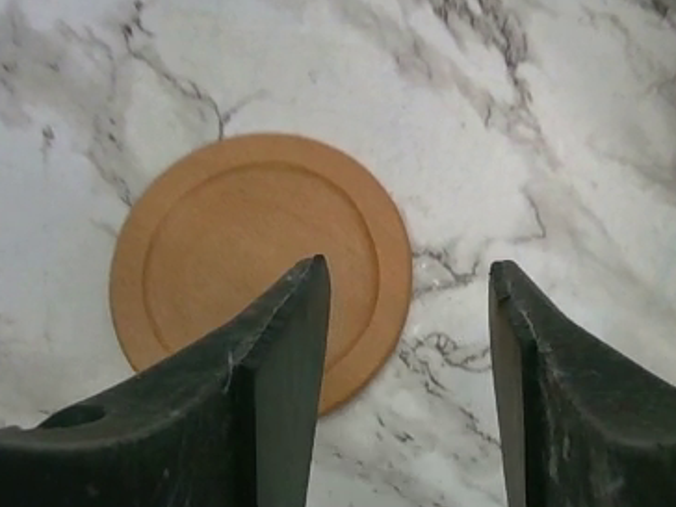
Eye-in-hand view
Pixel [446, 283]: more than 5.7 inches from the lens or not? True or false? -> true
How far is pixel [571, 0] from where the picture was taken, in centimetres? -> I'd estimate 24.7 centimetres.
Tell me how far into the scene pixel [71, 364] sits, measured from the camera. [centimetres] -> The depth is 22.9 centimetres.
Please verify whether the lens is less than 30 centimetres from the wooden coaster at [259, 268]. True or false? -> true
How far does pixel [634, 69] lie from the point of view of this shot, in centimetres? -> Estimated at 24.0 centimetres.
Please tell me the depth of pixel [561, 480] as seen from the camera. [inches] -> That's 3.3 inches.
